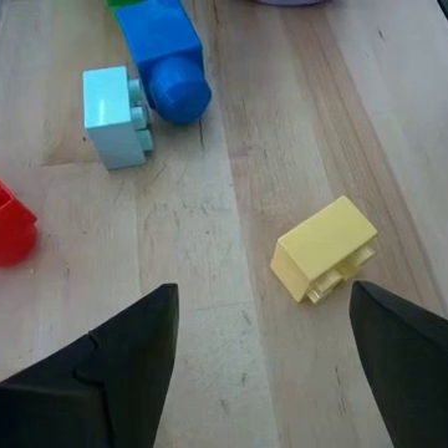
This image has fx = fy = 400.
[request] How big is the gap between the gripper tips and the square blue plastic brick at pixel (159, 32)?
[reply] 140 millimeters
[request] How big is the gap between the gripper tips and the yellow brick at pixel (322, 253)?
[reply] 39 millimeters
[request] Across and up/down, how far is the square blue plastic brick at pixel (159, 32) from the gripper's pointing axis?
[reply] left: 43 millimeters, up: 77 millimeters
